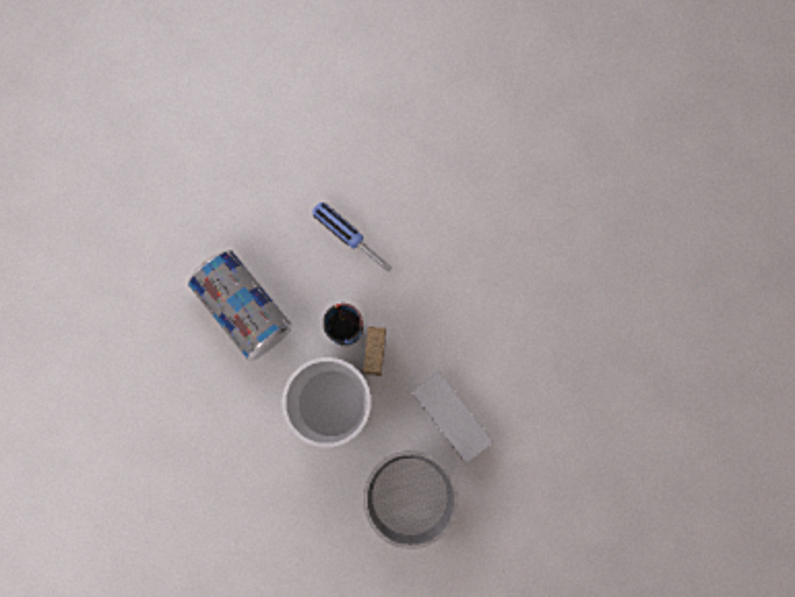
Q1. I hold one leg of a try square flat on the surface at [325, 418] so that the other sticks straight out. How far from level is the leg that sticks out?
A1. Approx. 90°.

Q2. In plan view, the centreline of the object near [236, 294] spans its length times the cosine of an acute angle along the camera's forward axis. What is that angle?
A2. Approx. 44°.

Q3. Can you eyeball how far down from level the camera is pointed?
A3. Approx. 83°.

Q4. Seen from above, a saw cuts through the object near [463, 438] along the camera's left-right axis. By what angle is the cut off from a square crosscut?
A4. Approx. 42°.

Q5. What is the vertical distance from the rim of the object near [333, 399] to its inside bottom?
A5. Approx. 4 inches.

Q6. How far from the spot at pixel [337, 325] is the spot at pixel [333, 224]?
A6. Approx. 5 inches.

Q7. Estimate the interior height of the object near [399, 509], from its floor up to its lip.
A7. Approx. 2 inches.

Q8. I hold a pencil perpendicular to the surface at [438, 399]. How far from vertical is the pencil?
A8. Approx. 1°.

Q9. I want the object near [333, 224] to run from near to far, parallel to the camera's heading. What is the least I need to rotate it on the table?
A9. Approx. 54°.

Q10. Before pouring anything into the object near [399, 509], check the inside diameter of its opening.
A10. Approx. 4 inches.

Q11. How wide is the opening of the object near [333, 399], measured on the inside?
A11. Approx. 4 inches.

